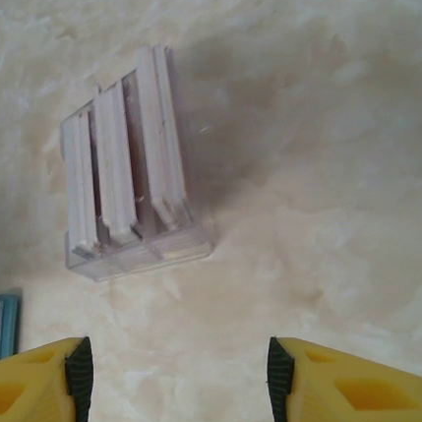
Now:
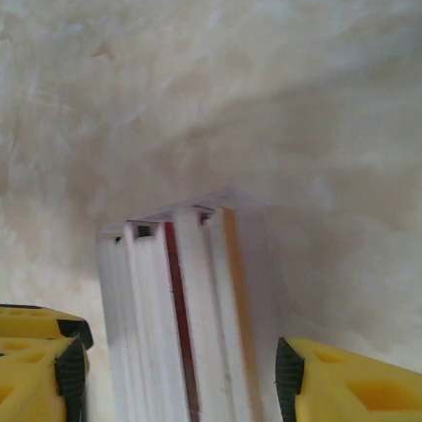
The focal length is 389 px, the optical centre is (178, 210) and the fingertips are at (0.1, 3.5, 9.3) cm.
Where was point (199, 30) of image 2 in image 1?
[144, 14]
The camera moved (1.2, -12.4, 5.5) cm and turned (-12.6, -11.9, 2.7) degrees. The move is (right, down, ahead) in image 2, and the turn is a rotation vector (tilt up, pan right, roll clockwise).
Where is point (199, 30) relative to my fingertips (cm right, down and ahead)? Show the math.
Match in image 1: (144, 14)
Lens distortion: small
Corrected for the turn = (144, 14) rotated by (12.6, 11.9, -2.7) degrees = (214, -109)
Parallax in y = -109 - 30 = -139 px
Pixels from centre = -109 - 210 = -319 px
Depth = (focal length * move down - pixels from centre * move ahead) / parallax = (389 * (-12.4) - (-319) * 5.5) / (-139) = (-4823.6 - (-1754.5)) / (-139) = -3069.1 / (-139) = 22.1 cm
Right of the camera = (x - centre x) * depth / focal length = (199 - 178) * 22.1 / 389 = 1.2 cm
Down from the camera = (y - centre y) * depth / focal length = (30 - 210) * 22.1 / 389 = -10.2 cm
Offset = (right, down, depth) - fingertips = (1.2, -10.2, 22.1) - (0.1, 3.5, 9.3) = (1.1, -13.7, 12.8) cm
Between the fingers? no
